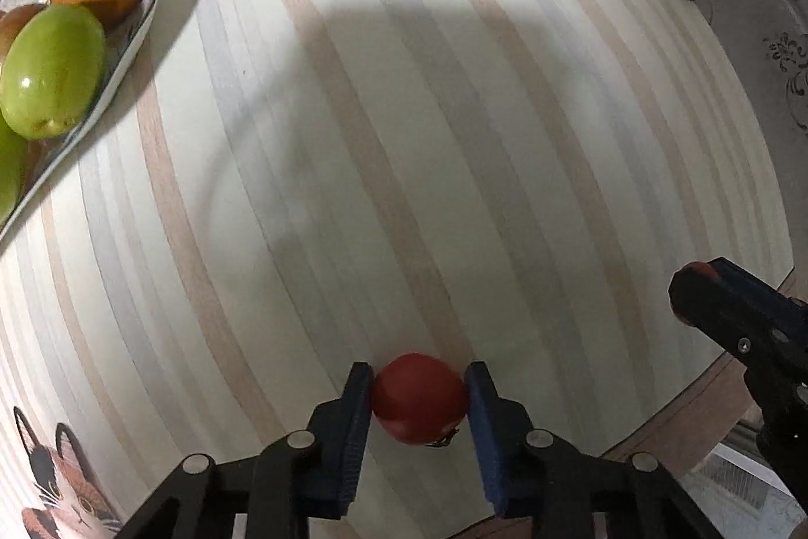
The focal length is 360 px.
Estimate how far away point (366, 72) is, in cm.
12.5
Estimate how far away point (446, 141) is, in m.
0.130
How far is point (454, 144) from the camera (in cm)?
13.1
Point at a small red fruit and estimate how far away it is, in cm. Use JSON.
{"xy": [418, 396], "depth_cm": 11.2}
